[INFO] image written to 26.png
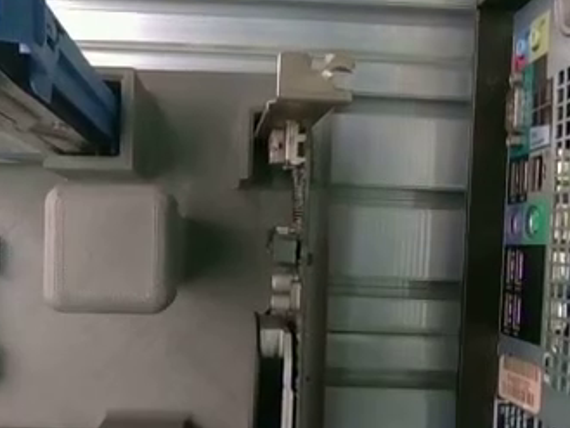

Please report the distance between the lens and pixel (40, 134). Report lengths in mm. 217
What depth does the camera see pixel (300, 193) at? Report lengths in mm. 232
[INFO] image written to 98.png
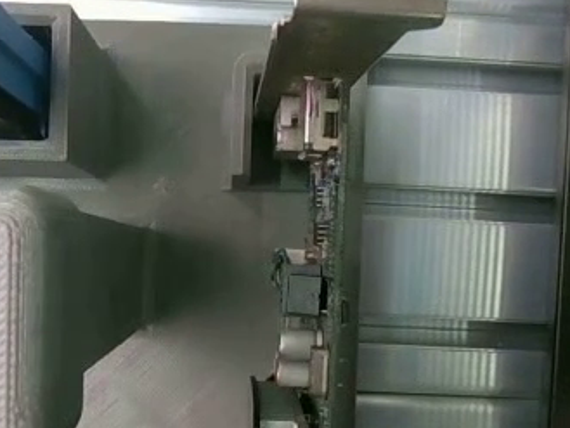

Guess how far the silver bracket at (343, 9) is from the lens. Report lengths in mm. 87
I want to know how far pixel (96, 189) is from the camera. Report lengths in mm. 203
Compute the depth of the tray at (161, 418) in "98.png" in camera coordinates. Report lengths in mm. 202
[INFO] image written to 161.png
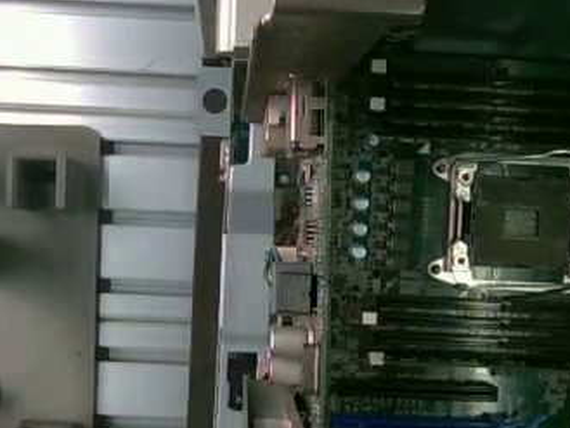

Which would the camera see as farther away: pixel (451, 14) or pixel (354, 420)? pixel (354, 420)
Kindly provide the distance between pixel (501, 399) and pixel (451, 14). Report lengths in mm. 209
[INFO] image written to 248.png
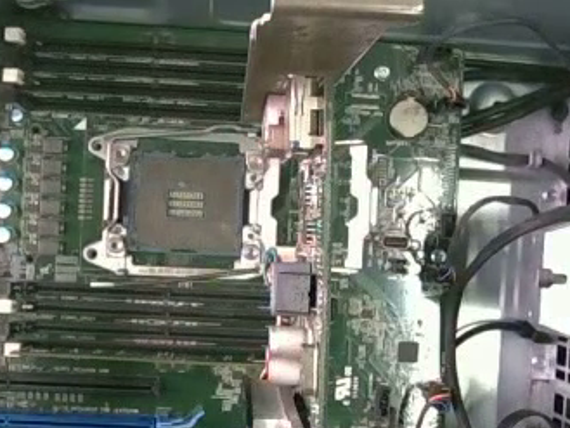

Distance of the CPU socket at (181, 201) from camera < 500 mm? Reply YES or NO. YES
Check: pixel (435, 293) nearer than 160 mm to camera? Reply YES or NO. NO
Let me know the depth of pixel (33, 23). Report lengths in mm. 347
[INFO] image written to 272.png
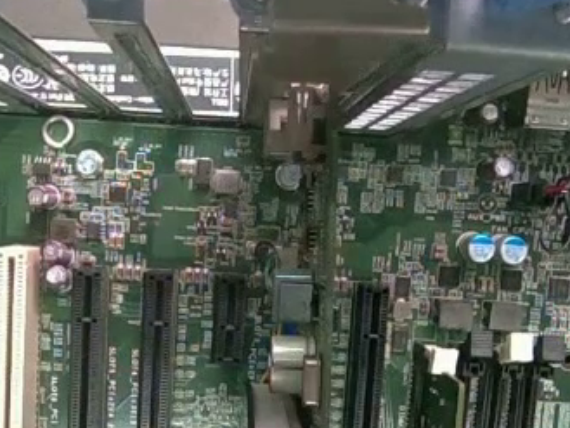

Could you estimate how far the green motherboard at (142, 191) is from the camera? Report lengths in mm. 200
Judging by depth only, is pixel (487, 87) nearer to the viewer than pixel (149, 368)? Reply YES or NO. YES
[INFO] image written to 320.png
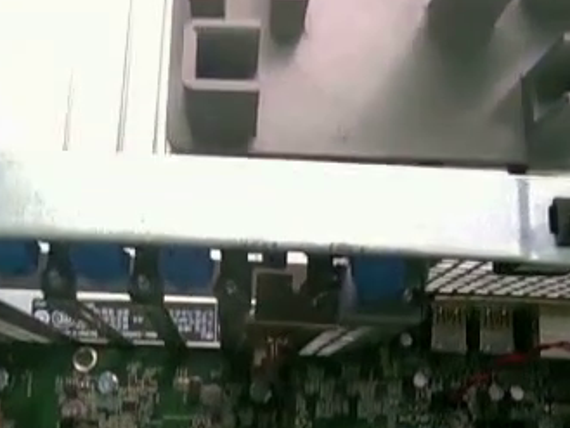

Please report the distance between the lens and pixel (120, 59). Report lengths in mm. 316
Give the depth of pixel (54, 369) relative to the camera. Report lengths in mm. 253
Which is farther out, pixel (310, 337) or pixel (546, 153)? pixel (546, 153)
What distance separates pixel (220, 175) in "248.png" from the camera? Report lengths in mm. 355
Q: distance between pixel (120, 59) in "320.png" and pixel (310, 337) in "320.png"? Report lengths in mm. 184
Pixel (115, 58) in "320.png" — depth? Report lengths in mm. 316
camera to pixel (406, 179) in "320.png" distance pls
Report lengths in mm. 125
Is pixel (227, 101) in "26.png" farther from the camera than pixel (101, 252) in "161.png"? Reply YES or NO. NO
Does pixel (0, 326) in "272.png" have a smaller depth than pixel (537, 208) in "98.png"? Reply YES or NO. YES
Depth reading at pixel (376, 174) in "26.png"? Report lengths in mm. 304
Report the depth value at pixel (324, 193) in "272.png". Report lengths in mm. 193
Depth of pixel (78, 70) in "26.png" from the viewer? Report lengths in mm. 201
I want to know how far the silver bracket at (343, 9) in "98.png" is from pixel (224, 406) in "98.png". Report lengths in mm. 146
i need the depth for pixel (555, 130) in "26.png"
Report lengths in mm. 250
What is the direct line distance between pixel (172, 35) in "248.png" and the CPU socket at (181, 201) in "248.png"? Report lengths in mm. 86
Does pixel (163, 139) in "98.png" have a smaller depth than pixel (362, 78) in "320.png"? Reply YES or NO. YES
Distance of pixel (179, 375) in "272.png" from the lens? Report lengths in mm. 200
